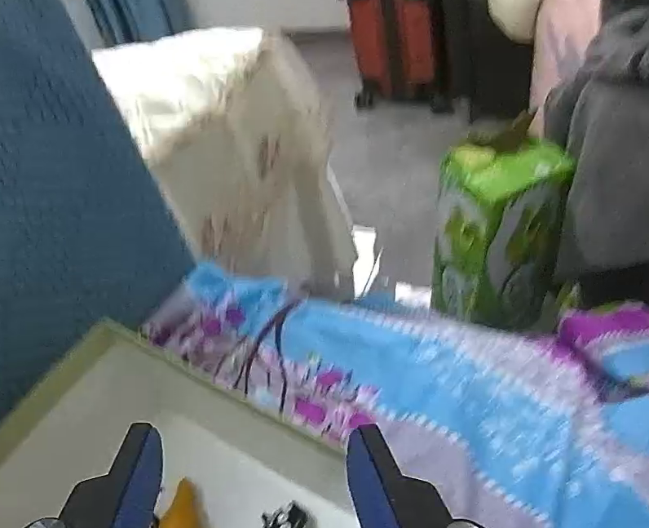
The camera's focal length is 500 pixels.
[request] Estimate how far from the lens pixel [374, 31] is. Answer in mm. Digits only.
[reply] 1377
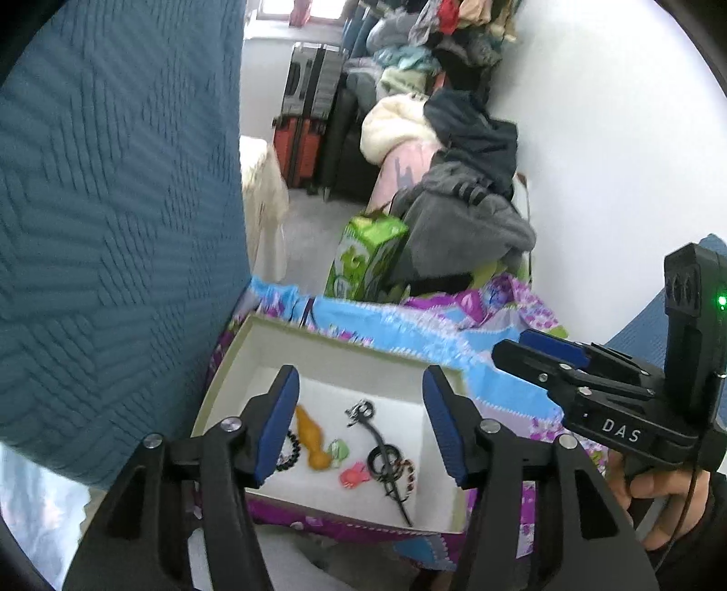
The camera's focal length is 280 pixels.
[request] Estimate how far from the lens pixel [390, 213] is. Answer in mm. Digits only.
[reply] 893
